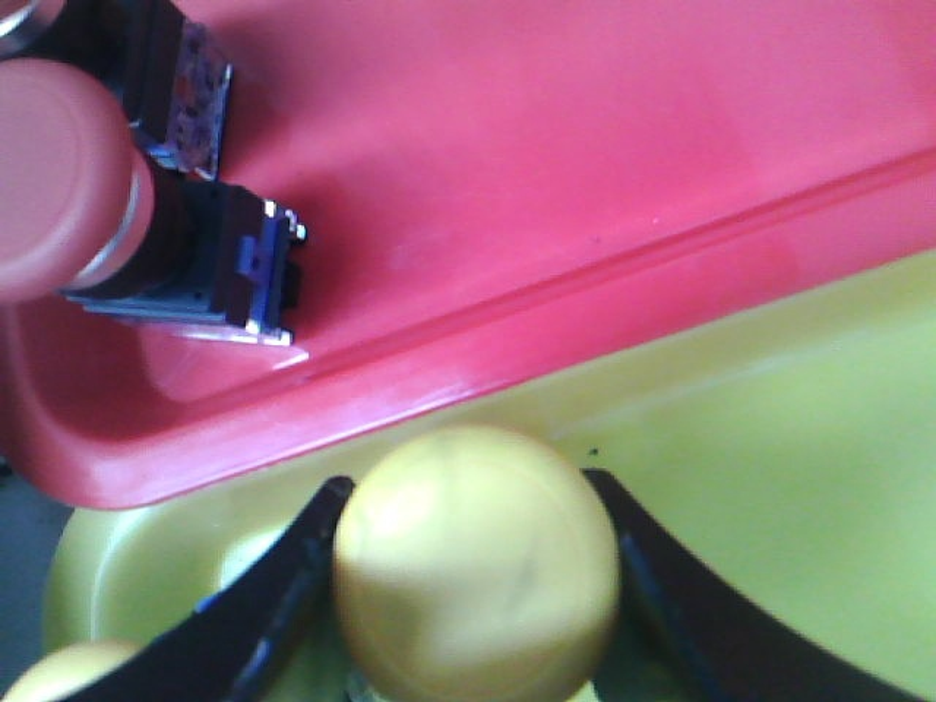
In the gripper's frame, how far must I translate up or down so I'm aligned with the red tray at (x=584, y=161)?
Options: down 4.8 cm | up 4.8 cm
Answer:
up 4.8 cm
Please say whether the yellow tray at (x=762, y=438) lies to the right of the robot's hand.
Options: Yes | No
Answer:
Yes
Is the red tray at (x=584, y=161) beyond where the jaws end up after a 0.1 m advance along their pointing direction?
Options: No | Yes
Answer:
No
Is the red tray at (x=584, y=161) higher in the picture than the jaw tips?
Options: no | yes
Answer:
yes
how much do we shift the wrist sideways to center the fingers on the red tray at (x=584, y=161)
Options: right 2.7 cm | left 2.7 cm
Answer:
right 2.7 cm
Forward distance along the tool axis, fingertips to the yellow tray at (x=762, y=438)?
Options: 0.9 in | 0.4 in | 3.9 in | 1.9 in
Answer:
1.9 in
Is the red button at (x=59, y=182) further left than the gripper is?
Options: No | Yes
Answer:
Yes
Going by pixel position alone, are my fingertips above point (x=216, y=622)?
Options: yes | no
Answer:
yes
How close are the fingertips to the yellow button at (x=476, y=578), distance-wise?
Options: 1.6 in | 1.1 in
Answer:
1.1 in
